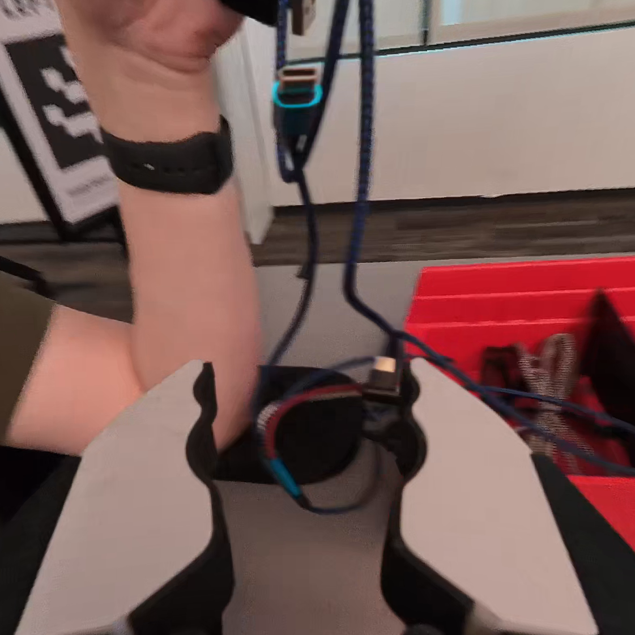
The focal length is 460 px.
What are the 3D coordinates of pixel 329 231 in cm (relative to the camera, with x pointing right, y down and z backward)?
(6.9, -45.2, -266.5)

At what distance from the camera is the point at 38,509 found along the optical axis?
0.074 metres

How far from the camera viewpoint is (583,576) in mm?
63

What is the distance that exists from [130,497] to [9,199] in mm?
3538

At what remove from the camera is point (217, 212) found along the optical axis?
0.843ft

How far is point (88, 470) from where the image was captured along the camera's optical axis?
84mm

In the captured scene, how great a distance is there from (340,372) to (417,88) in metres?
2.443

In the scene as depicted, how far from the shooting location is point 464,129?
8.485ft

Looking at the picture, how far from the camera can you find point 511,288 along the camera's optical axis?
0.379 meters

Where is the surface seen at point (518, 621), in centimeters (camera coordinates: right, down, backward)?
(2.7, 4.2, -5.7)

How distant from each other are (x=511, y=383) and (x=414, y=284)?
0.220 meters

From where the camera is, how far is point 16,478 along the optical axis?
1.267 ft

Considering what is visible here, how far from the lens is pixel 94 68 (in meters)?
0.209

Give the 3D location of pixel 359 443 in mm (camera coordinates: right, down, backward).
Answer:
(34, 103, -354)

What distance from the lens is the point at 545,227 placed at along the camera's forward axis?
7.864 ft
